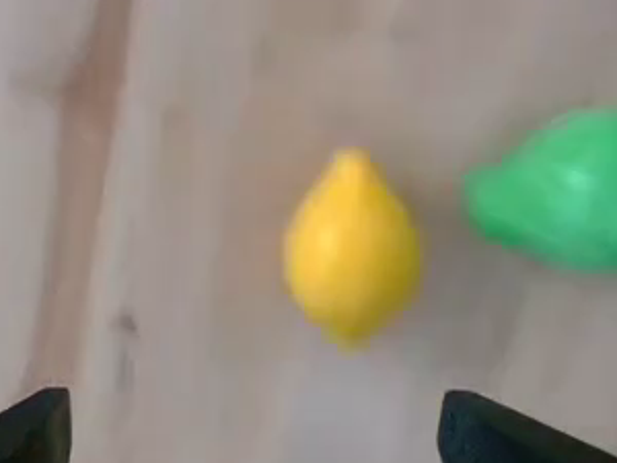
If the bright green fruit seen at (576, 188) and the yellow lemon exchange spots in this image, where does the bright green fruit seen at (576, 188) sit relative to the yellow lemon, left or right? Format: JSON
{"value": "left"}

Counting the bright green fruit seen at (576, 188) and the yellow lemon, how many lie further left in the image than the yellow lemon: one or none? Format: JSON
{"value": "none"}

